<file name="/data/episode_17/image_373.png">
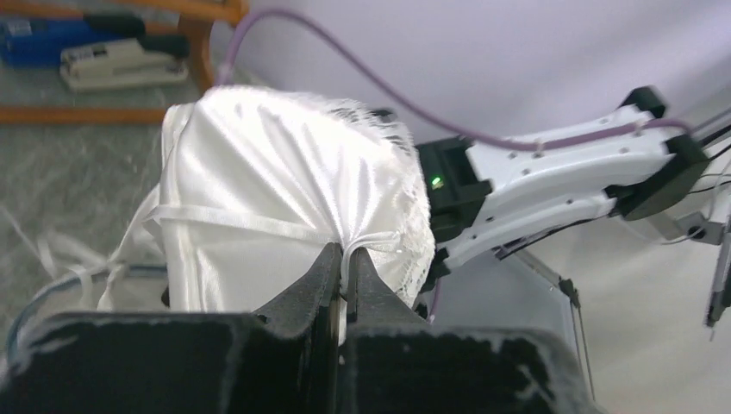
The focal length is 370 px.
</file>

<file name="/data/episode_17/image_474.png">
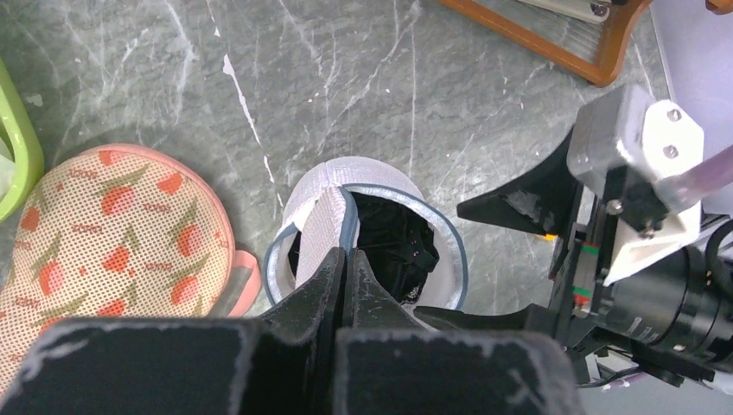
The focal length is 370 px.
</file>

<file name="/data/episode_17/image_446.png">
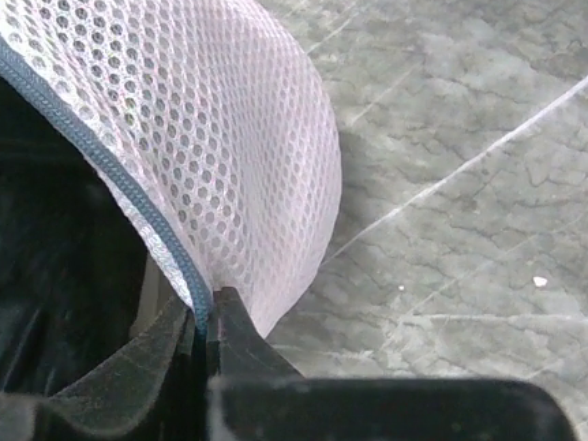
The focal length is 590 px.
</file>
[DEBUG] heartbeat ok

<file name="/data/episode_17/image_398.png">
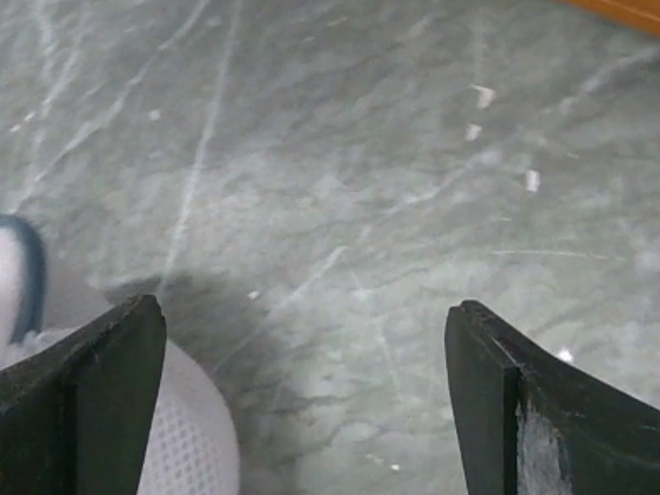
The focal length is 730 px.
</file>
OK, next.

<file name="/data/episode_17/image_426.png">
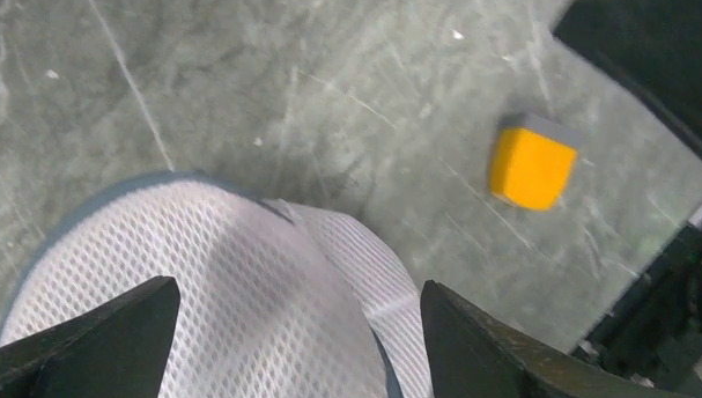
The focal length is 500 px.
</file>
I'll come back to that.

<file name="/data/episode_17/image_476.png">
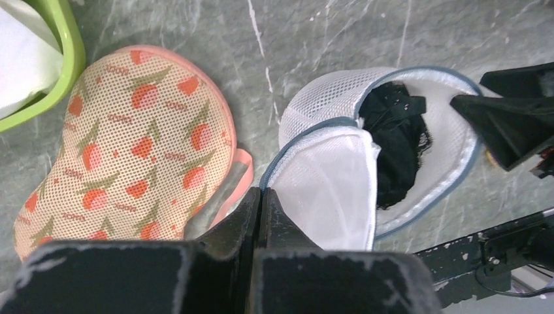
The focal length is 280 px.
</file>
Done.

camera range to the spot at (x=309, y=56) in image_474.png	16.4 inches
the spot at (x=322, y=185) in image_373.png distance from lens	6.1 inches
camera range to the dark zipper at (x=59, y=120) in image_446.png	4.4 inches
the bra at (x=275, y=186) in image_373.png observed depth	6.2 inches
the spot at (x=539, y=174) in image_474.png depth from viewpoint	9.5 inches
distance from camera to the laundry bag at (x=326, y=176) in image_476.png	6.9 inches
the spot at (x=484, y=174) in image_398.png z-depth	11.5 inches
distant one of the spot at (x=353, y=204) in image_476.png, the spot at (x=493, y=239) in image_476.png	the spot at (x=493, y=239) in image_476.png
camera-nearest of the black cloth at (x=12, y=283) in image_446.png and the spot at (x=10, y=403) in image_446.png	the spot at (x=10, y=403) in image_446.png
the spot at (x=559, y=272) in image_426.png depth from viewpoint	13.4 inches
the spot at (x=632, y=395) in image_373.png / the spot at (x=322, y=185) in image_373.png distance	57.6 inches
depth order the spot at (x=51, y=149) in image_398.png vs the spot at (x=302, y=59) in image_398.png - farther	the spot at (x=51, y=149) in image_398.png
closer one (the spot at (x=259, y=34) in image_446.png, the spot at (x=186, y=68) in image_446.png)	the spot at (x=186, y=68) in image_446.png
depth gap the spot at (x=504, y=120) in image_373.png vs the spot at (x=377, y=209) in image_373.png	19.2 inches
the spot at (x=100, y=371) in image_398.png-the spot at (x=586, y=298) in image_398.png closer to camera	the spot at (x=100, y=371) in image_398.png
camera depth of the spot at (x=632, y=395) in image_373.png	46.0 inches
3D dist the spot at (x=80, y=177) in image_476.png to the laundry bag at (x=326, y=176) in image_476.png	10.3 inches
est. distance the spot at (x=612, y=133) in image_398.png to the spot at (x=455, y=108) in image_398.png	2.5 inches
